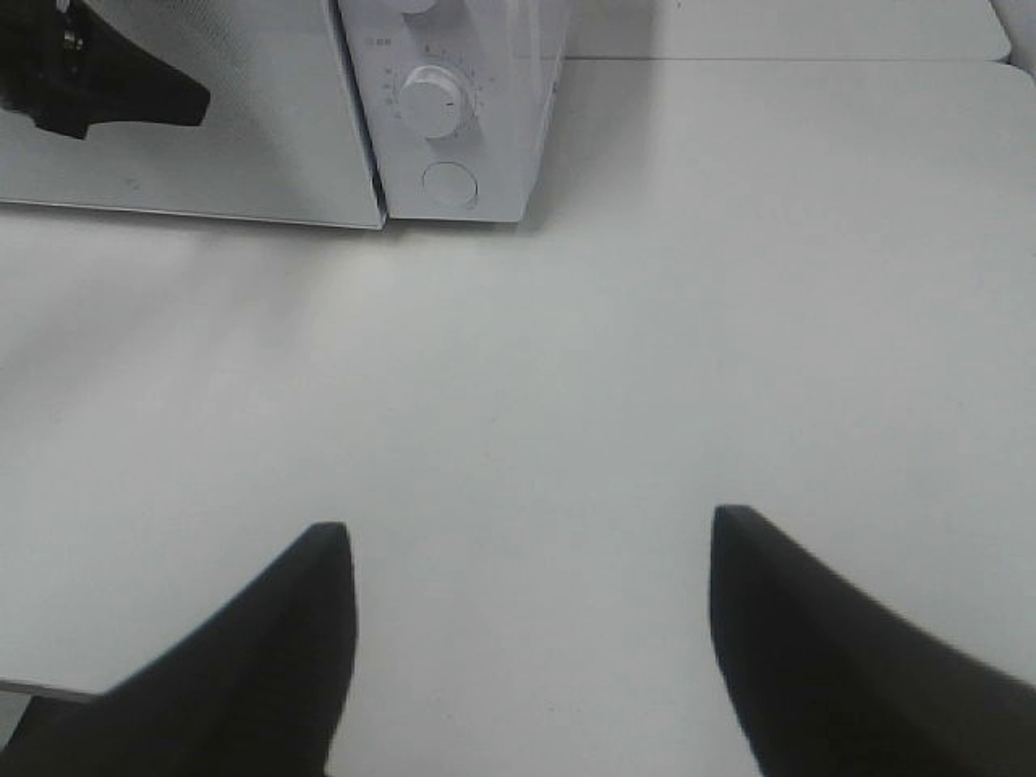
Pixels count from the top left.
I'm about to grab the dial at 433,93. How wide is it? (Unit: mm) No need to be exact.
39
